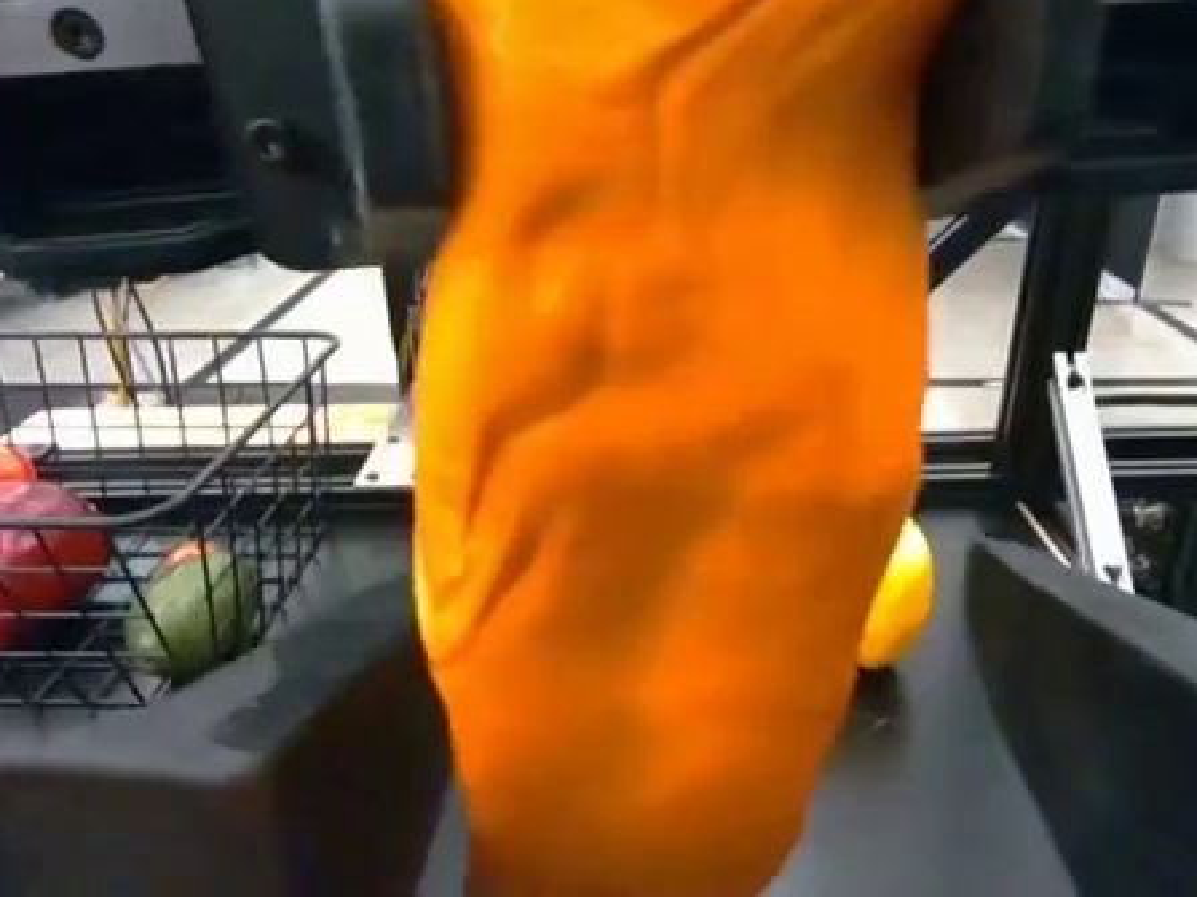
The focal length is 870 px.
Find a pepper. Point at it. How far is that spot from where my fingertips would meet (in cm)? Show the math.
Where the fingertips would meet: at (730, 574), depth ~ 11.0 cm
Pepper: at (676, 370), depth ~ 6.3 cm
Ahead = object depth - fingertip depth = 6.3 - 11.0 = -4.7 cm
Right of the fingertips ~ -0.8 cm
Down from the fingertips ~ -2.3 cm
Distance = sqrt(ahead**2 + right**2 + down**2) = sqrt((-4.7)**2 + (-0.8)**2 + (-2.3)**2) = 5.3 cm
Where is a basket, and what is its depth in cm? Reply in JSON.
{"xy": [4, 611], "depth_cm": 42.9}
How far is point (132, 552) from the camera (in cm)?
52.5
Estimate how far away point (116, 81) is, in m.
0.119
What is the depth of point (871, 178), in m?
0.064
